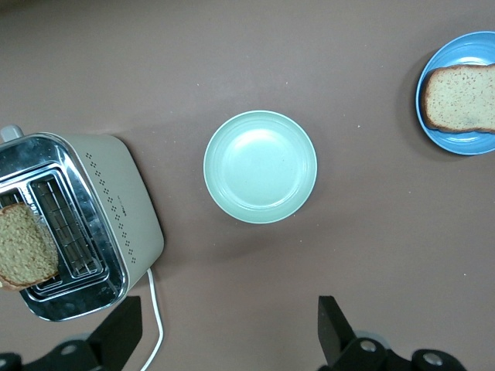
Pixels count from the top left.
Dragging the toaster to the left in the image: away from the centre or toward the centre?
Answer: Away from the centre
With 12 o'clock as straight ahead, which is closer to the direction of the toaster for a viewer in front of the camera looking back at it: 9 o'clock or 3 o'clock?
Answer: 3 o'clock
